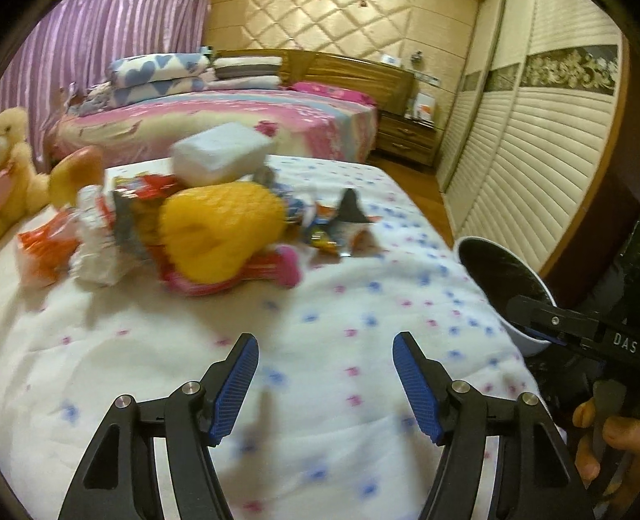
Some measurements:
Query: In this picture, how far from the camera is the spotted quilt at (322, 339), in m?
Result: About 0.171 metres
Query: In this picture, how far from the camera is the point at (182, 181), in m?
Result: About 0.186 metres
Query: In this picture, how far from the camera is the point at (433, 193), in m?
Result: About 1.677 metres
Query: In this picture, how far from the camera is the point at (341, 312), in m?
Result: About 0.190 metres
